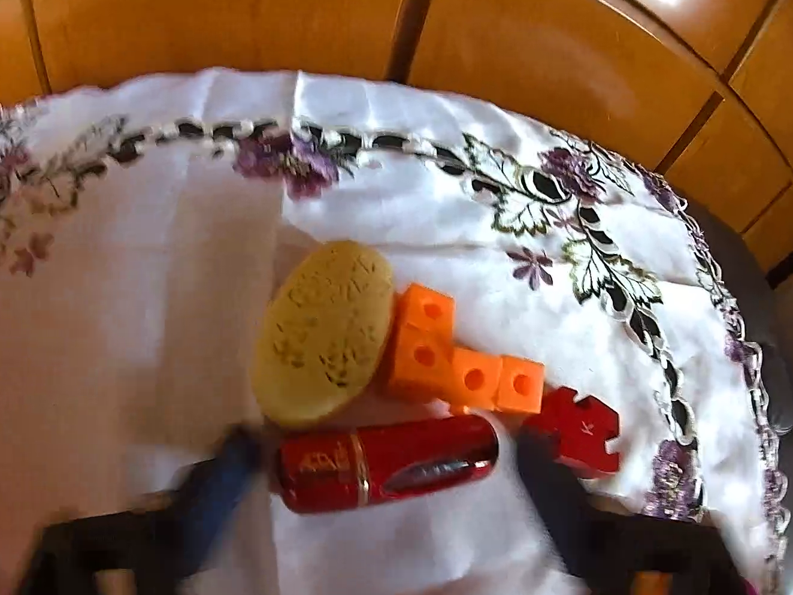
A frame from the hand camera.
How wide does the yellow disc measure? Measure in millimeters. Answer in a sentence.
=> The estimated width of the yellow disc is 42 mm.
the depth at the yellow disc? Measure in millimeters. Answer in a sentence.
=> The camera's distance to the yellow disc comes out to 118 mm.
